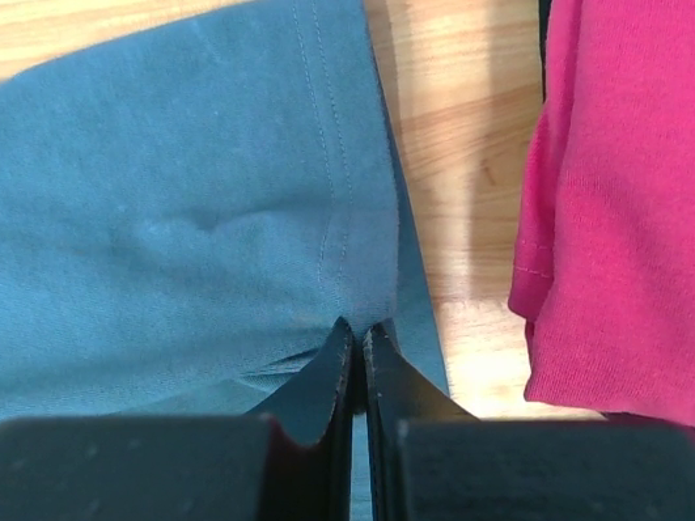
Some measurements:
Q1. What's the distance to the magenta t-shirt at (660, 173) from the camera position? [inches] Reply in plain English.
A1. The magenta t-shirt at (660, 173) is at a depth of 4.0 inches.

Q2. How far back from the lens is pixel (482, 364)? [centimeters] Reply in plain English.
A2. Along the camera's viewing axis, pixel (482, 364) is 17.9 centimeters out.

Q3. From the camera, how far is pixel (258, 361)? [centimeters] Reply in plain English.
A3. Along the camera's viewing axis, pixel (258, 361) is 17.5 centimeters out.

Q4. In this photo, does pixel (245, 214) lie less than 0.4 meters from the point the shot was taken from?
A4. yes

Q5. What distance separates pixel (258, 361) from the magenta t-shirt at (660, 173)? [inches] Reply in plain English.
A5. Measured in 3D, the distance from pixel (258, 361) to the magenta t-shirt at (660, 173) is 5.2 inches.

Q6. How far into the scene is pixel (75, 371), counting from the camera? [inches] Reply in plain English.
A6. From where the picture was taken, pixel (75, 371) is about 7.2 inches away.

